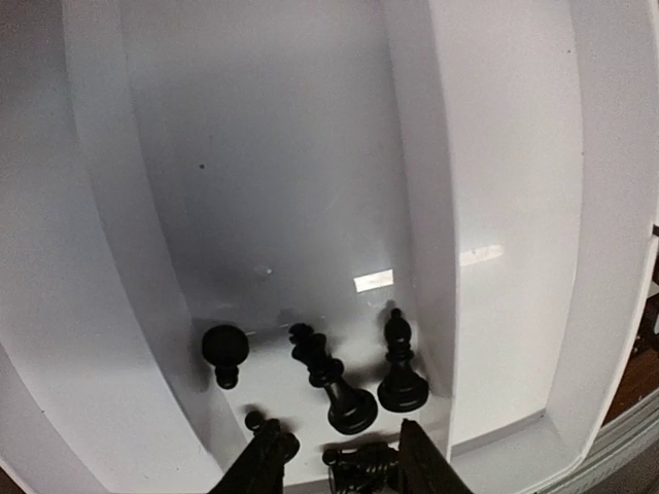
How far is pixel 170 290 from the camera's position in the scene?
98mm

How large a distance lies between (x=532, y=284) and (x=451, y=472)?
0.092 metres

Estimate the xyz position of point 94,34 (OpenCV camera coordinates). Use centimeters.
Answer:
(-7.3, -6.7, 7.1)

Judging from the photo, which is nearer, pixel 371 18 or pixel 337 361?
pixel 371 18

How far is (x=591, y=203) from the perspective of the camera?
0.371ft

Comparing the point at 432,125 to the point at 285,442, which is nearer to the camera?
the point at 432,125

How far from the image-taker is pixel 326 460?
136 mm

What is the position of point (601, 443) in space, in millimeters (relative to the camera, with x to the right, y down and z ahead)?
(230, 162, 212)

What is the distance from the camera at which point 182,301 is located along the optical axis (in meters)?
0.105

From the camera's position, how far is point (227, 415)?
0.117 metres

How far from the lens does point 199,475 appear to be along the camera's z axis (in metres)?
0.139

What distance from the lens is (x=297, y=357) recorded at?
11.4 cm

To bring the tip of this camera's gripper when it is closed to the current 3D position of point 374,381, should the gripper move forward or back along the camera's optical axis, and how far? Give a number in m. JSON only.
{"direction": "forward", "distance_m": 0.037}

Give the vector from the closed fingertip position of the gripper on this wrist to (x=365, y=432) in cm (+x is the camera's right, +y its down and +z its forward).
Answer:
(1.1, 2.5, 4.7)

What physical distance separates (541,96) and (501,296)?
78 millimetres

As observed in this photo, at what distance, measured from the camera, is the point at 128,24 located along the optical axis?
74mm

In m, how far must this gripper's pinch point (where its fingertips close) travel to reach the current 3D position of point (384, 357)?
0.040

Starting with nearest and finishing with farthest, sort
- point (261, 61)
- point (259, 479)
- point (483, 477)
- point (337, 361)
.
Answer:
point (259, 479)
point (261, 61)
point (337, 361)
point (483, 477)

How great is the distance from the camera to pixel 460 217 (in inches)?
4.40

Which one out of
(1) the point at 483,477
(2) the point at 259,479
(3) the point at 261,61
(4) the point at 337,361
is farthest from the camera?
(1) the point at 483,477

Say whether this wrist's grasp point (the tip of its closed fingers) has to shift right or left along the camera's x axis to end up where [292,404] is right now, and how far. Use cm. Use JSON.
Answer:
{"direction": "left", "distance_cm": 1.9}

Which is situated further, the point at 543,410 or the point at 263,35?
the point at 543,410

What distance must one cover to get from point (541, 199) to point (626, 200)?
0.113 feet

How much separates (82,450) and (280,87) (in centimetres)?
18.8

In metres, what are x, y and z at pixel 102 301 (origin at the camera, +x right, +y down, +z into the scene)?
(-0.082, 0.015, 0.101)
